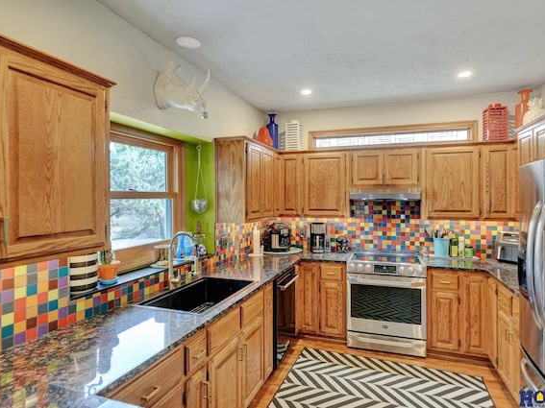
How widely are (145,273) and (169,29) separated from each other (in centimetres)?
167

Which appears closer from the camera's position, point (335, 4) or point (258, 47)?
point (335, 4)

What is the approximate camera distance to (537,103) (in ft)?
9.69

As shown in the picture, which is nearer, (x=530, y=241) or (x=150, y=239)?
(x=530, y=241)

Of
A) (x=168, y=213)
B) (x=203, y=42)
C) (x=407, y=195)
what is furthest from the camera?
(x=407, y=195)

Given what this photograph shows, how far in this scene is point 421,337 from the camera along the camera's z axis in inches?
126

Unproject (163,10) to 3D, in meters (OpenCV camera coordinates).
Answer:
(-0.64, -1.15, 1.93)

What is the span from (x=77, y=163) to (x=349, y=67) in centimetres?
227

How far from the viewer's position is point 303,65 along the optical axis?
2738mm

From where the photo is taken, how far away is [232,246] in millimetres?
3403

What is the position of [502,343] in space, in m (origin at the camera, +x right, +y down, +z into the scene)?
(1.87, 1.14, 2.66)

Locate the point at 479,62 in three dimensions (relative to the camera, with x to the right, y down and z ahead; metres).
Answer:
(1.69, -1.15, 2.67)

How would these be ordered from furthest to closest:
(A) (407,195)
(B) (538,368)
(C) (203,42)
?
1. (A) (407,195)
2. (C) (203,42)
3. (B) (538,368)

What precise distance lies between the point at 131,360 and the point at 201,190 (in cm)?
197

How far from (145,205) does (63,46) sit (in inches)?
50.1

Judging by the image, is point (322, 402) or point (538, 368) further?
point (322, 402)

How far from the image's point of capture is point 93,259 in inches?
73.1

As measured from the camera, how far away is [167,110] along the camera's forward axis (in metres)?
2.44

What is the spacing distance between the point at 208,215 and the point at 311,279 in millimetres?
1348

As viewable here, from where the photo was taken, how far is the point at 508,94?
3378 millimetres

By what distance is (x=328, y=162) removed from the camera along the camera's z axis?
3.80 m

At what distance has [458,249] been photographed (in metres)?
3.51

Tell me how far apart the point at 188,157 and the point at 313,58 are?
1.43m
